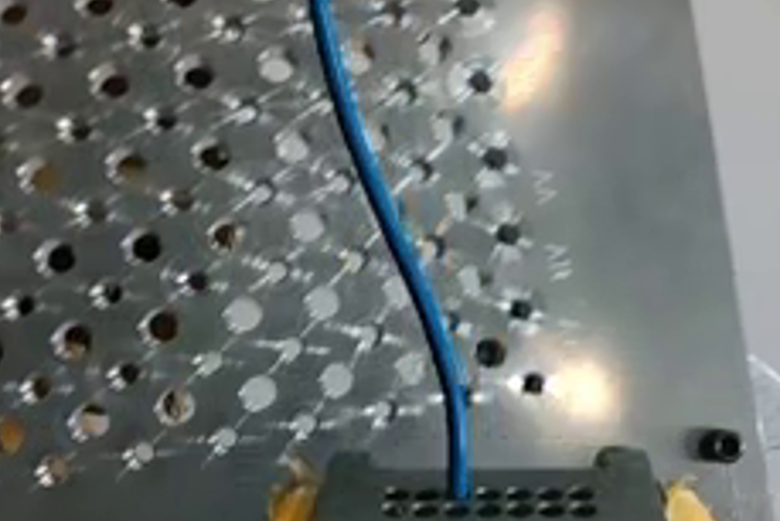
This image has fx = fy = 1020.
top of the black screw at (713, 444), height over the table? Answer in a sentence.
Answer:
Measured up from the table, the highest point of the black screw at (713, 444) is at 43 mm.
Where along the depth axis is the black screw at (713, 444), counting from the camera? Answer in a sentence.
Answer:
The range from the camera to the black screw at (713, 444) is 276 mm.
